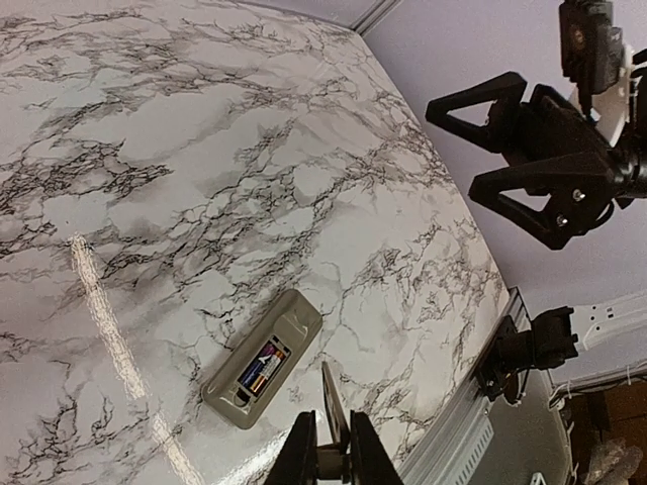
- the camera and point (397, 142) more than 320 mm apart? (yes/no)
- yes
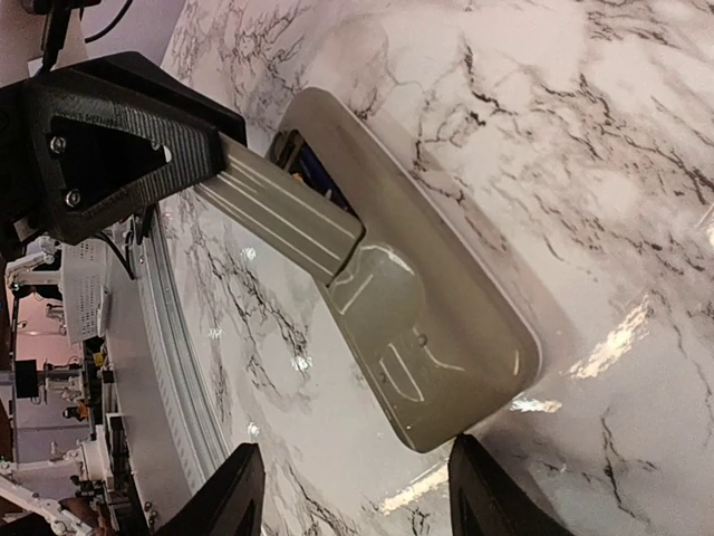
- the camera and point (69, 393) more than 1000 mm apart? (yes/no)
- yes
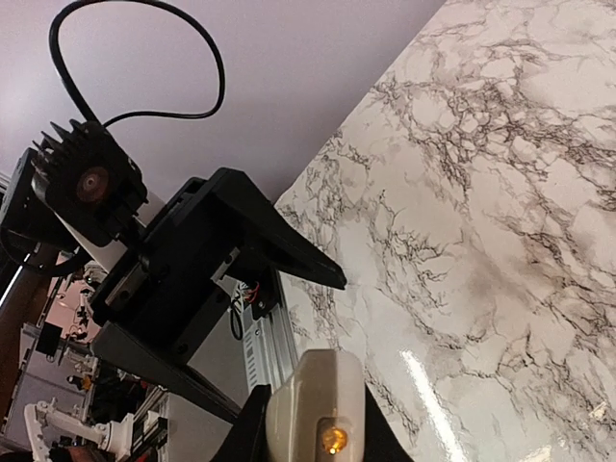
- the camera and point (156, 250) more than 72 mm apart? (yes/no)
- yes
